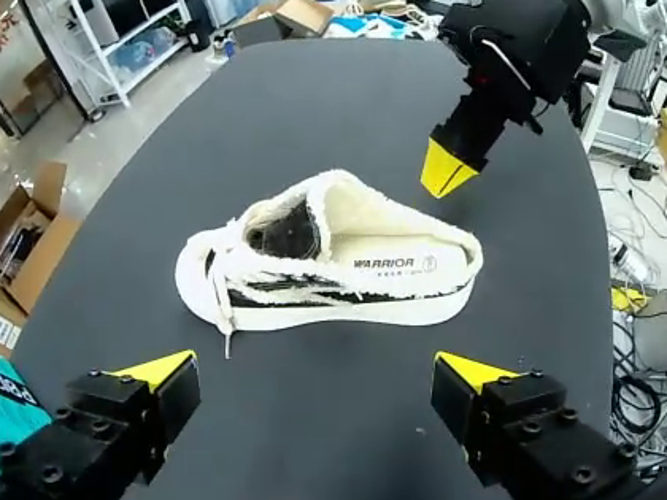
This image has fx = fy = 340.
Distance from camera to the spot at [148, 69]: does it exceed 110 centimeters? yes
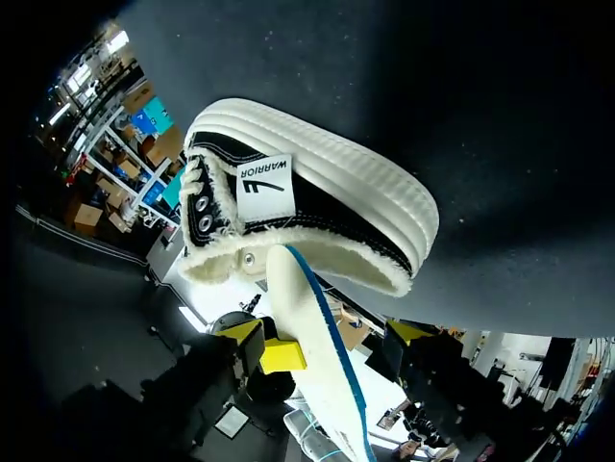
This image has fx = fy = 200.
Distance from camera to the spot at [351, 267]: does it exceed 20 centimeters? no
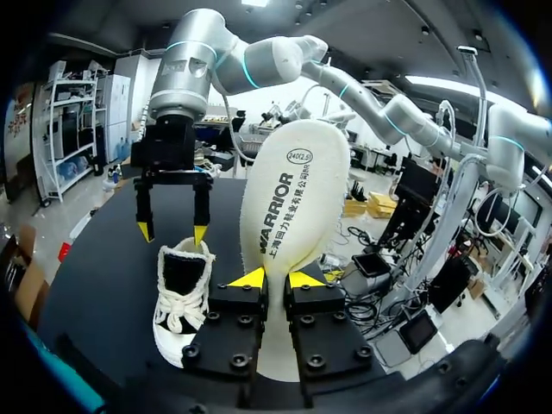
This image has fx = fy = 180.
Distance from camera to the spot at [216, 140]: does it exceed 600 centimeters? no
